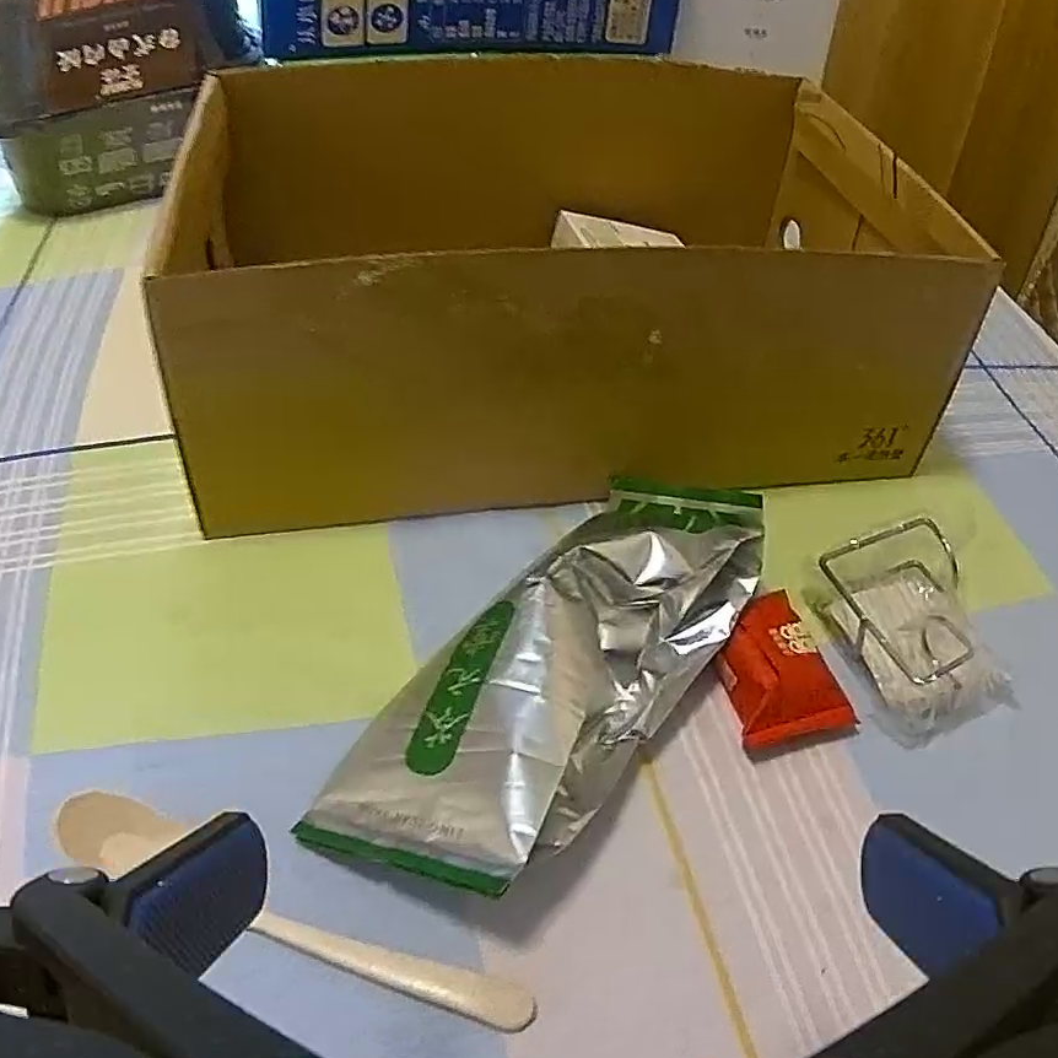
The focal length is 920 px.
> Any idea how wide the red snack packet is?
Looks like 1.4 inches.
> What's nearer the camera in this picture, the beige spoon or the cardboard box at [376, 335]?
The beige spoon is nearer.
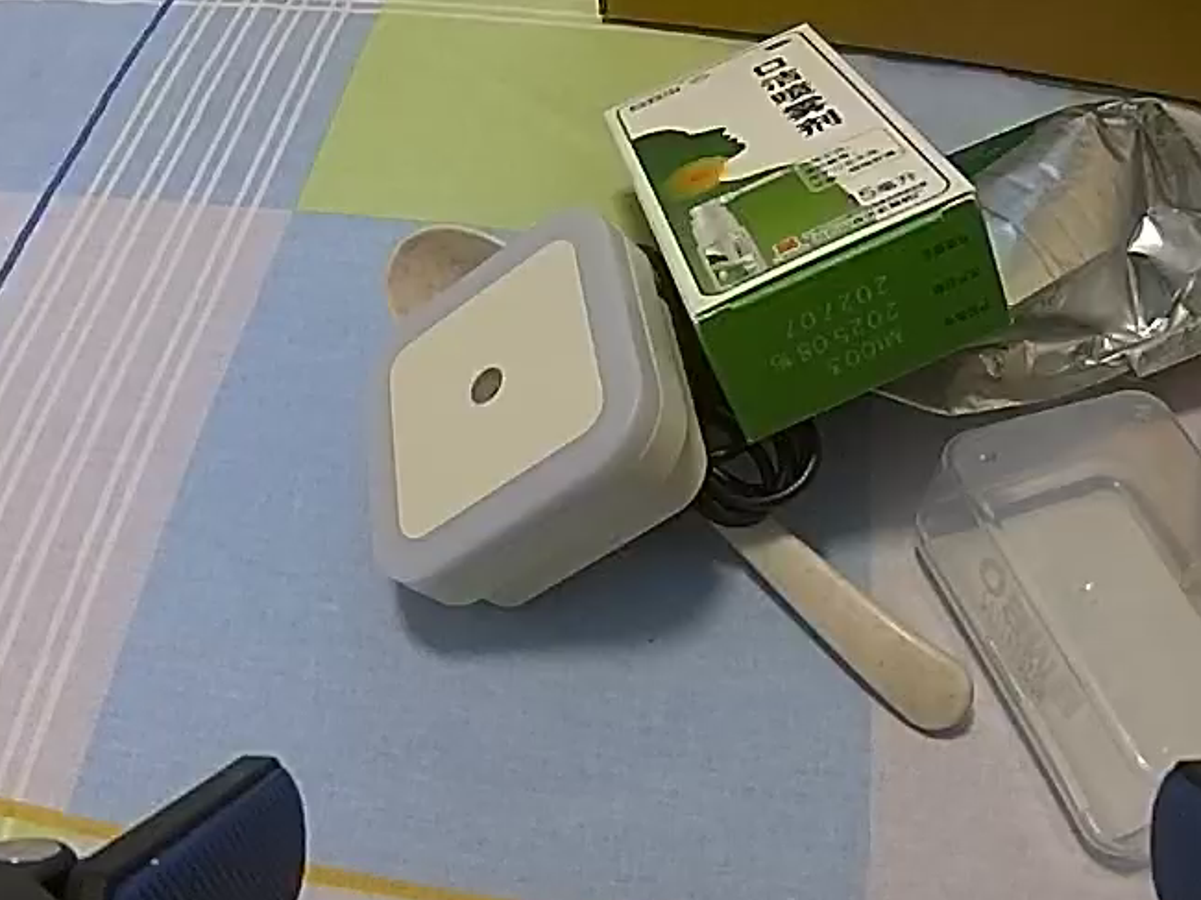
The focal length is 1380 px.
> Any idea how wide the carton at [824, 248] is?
Looks like 2.3 inches.
